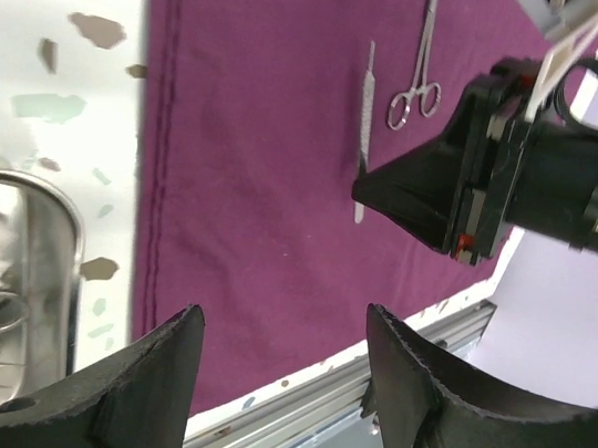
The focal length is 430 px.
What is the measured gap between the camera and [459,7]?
0.324 meters

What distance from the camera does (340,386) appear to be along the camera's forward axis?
0.498m

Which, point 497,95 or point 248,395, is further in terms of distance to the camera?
point 248,395

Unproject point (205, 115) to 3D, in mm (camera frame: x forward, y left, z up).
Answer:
(220, 47, 55)

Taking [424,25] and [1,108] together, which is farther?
[424,25]

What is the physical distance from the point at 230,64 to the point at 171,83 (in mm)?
33

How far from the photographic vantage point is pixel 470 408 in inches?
2.43

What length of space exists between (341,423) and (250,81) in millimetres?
469

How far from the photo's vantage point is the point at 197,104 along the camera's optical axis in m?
0.215

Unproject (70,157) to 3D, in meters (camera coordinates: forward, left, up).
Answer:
(0.190, 0.100, 0.029)

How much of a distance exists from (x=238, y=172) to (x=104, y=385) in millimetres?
180

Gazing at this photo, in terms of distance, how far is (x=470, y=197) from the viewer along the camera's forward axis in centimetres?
22.0

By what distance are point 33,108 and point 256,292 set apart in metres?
0.183

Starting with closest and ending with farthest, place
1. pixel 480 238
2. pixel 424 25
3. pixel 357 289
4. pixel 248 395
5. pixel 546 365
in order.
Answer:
pixel 480 238, pixel 424 25, pixel 248 395, pixel 357 289, pixel 546 365

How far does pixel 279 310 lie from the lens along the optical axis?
1.115 ft

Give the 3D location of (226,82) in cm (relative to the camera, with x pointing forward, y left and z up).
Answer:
(22.1, 3.7, 7.1)

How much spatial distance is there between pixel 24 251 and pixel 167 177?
0.234ft

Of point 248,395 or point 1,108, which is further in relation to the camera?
point 248,395

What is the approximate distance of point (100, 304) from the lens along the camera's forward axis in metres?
0.233

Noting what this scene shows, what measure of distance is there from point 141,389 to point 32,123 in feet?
0.445

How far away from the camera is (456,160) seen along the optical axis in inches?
9.11

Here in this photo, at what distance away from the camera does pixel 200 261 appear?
0.856 feet

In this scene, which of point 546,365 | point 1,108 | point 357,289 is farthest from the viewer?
point 546,365
